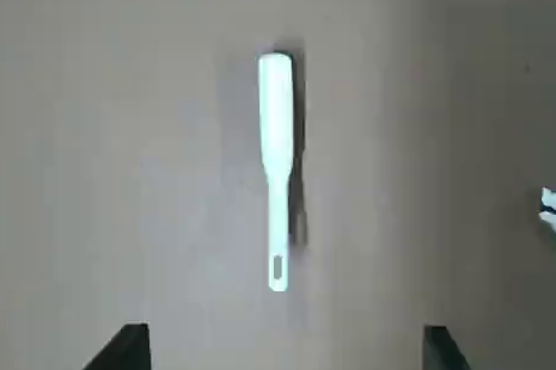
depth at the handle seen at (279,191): 0.58 m
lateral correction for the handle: Left
